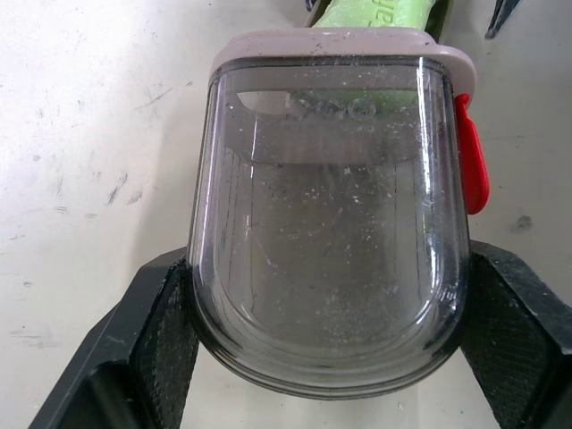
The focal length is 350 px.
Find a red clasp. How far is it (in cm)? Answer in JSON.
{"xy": [471, 161], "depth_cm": 9.2}
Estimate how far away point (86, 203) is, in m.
0.130
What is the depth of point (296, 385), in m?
0.075
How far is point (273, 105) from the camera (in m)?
0.090
